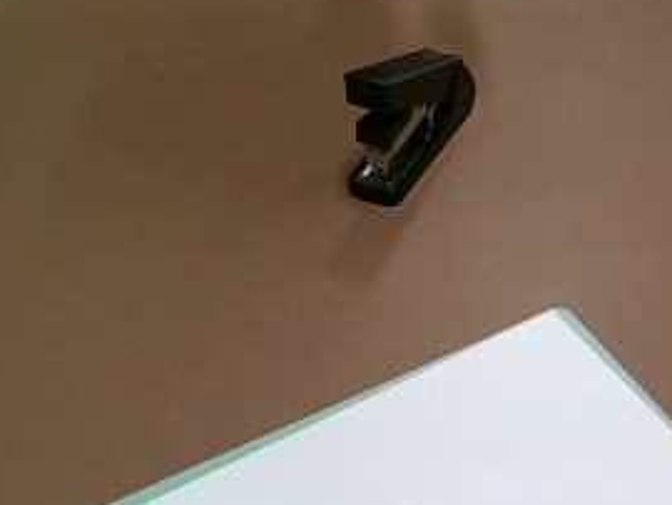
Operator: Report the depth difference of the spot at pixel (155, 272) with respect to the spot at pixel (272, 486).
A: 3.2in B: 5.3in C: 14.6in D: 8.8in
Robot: B: 5.3in
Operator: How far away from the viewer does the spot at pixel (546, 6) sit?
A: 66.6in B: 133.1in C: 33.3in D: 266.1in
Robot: C: 33.3in
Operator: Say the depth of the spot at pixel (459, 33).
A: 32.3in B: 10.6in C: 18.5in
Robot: A: 32.3in
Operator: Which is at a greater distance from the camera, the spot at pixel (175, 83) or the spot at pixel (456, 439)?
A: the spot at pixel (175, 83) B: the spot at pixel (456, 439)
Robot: A: the spot at pixel (175, 83)
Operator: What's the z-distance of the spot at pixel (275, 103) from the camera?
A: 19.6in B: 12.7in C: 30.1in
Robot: C: 30.1in
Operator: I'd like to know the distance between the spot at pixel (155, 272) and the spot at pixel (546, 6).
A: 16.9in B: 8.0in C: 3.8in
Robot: A: 16.9in
